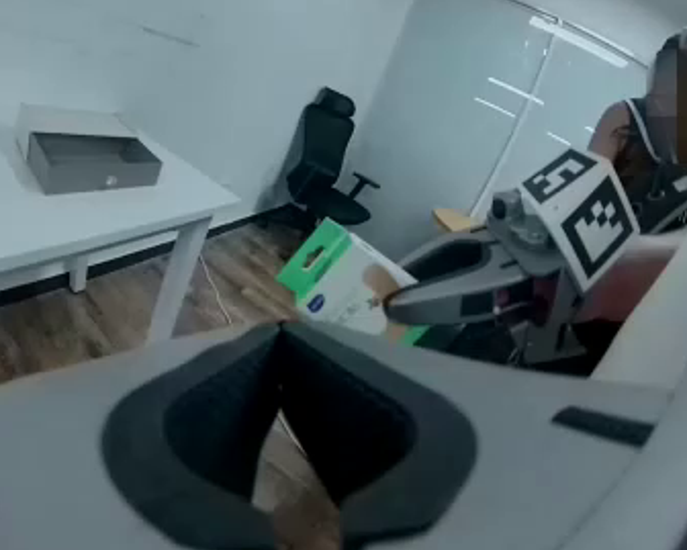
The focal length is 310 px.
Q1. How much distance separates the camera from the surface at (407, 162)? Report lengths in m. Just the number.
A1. 2.374

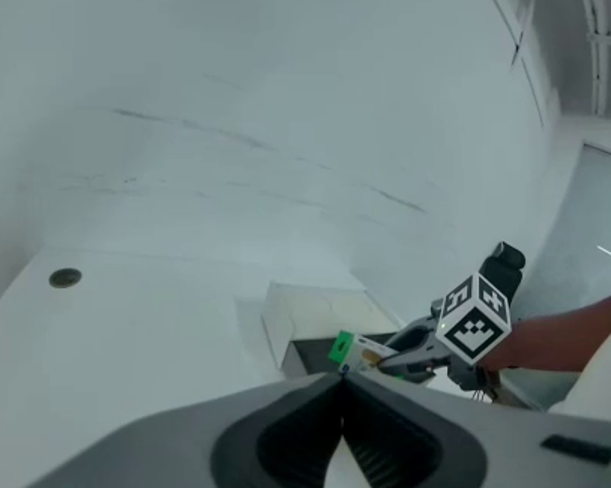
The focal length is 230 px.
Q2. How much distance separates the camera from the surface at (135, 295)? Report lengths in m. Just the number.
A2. 0.366

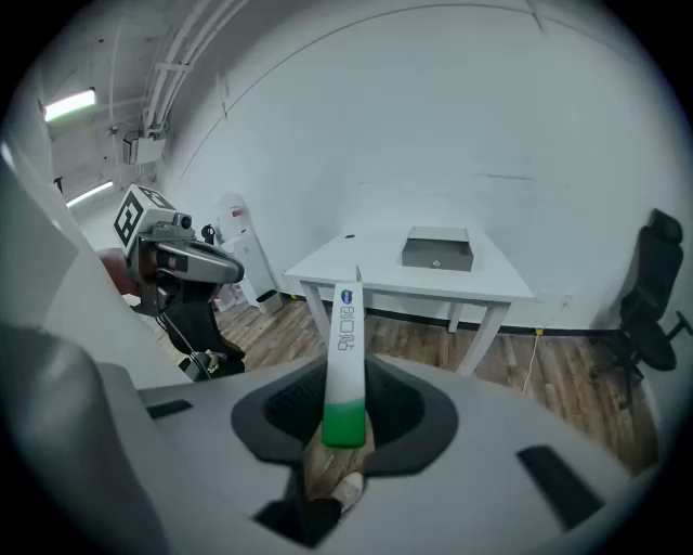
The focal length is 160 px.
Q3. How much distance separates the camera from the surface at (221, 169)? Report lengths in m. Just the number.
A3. 1.304

